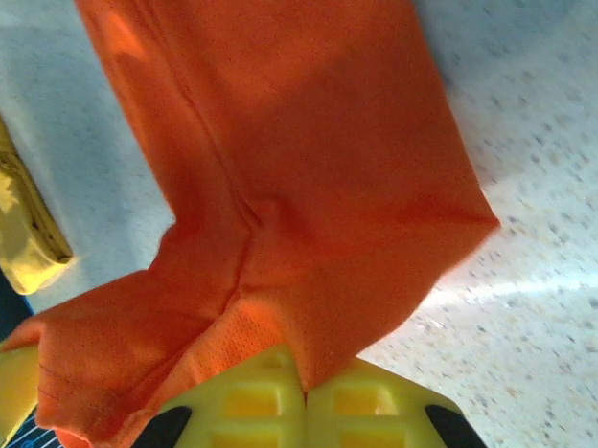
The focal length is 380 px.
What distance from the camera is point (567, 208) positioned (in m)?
0.137

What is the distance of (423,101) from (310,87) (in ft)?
0.179

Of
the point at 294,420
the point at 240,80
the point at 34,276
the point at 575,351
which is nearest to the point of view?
the point at 294,420

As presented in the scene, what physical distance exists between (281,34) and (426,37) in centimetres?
6.8

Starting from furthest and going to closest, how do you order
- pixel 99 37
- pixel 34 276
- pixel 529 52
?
pixel 34 276 > pixel 99 37 > pixel 529 52

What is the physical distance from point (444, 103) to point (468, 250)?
5.8 cm

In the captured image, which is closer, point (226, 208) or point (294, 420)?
point (294, 420)

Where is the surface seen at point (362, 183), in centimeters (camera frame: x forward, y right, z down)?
(17.3, 2.9, -1.9)

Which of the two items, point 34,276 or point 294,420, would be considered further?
point 34,276

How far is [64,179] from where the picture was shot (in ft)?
1.250

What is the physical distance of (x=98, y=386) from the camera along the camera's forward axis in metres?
0.161

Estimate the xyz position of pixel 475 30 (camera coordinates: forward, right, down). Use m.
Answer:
(0.135, 0.064, -0.071)

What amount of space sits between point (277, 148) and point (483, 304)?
0.126 metres

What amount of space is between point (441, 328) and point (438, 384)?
3.6cm

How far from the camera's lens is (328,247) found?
0.185 metres

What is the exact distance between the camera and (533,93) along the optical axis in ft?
0.432

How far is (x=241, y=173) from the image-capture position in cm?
21.7

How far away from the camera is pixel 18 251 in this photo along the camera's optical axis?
1.509 ft

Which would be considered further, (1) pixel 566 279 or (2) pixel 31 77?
(2) pixel 31 77

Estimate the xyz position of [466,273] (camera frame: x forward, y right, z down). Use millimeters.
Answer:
(169, 76, 22)

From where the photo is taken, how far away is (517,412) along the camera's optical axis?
0.584 ft

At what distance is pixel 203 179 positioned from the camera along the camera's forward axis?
0.779 feet

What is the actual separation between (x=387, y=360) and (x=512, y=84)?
0.507 feet
